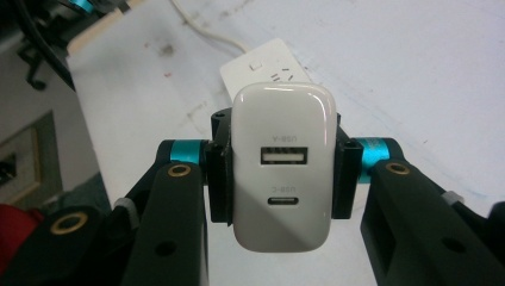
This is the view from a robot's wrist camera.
Please check if the white USB charger's width goes beyond 0.07 m.
(A) Yes
(B) No
=> (B)
How long is it, the white USB charger?
(A) 0.03 m
(B) 0.06 m
(C) 0.04 m
(D) 0.08 m
=> (B)
Report the point-to-point distance between the strip at x=262, y=67 and the white USB charger at x=282, y=162.
(A) 0.23 m
(B) 0.48 m
=> (A)
How far is the strip from where the picture was taken?
(A) 0.51 m
(B) 0.30 m
=> (B)
